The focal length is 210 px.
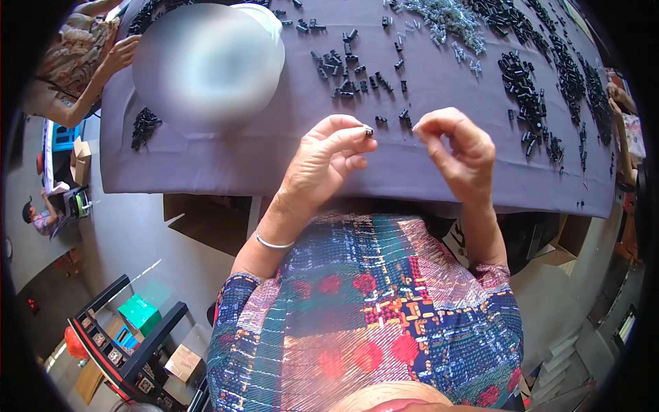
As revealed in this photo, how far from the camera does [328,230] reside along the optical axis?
27.6 centimetres

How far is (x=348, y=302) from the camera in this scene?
18.9 centimetres

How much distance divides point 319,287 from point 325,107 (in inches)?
9.12

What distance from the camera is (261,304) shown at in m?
0.24

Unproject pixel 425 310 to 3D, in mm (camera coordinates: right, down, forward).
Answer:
(93, 93, 168)

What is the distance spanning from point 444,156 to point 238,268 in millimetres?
306

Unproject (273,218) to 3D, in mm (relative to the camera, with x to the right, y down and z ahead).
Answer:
(-65, 8, 255)

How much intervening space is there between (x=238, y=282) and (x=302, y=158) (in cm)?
18.6

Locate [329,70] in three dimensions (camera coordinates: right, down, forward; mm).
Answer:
(4, -200, 249)

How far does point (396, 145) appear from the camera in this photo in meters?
0.28

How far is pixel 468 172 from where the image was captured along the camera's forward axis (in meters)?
0.17

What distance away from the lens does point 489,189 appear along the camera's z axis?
17.3 centimetres

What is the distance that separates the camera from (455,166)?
0.569 ft

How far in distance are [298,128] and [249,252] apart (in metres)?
0.19

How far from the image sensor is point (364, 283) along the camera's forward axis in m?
0.21

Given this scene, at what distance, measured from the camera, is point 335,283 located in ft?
0.69
